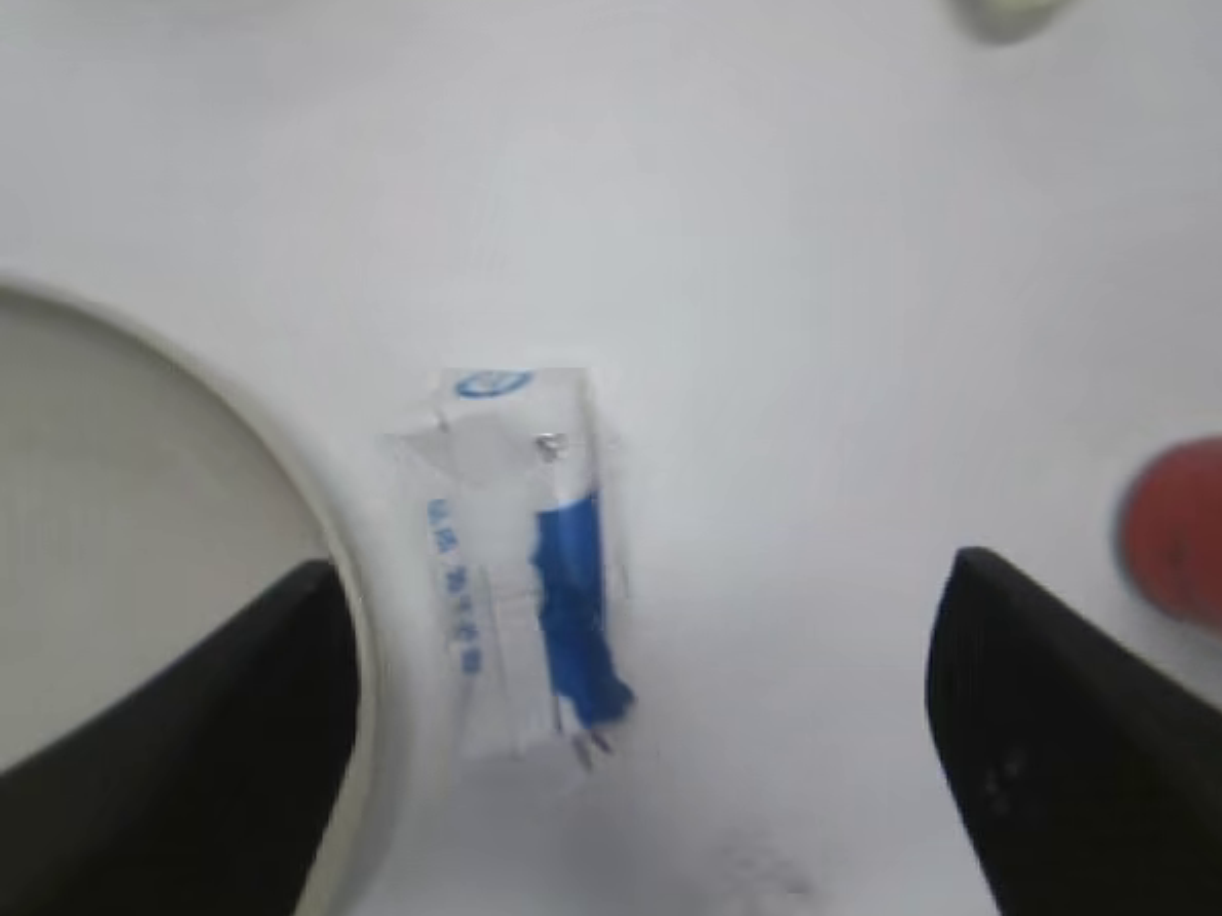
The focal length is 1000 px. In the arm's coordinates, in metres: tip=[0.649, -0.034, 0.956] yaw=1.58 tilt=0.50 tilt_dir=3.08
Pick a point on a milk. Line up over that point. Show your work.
Milk: at (520, 567)
Where the gripper would land: (618, 557)
Offset right in the image ≈ -0.028 m
Offset up in the image ≈ -0.003 m
Image right, in the arm's axes = (cos(yaw), sin(yaw)) = (cos(1.58), sin(1.58)) = (-0.009, 1.000)
Image up, in the arm's axes = (-sin(yaw), cos(yaw)) = (-1.000, -0.009)
Move = offset right · image right + offset up · image up = -0.028 · (-0.009, 1.000) + (-0.003) · (-1.000, -0.009) = (0.003, -0.028) m
Target = tip + move = (0.649, -0.034) + (0.003, -0.028) = (0.652, -0.062) m
Length of the move = √(0.003² + (-0.028)²) = 0.028 m
Already lined up (within 0.02 m)? 0.028 ≥ 0.02, so no
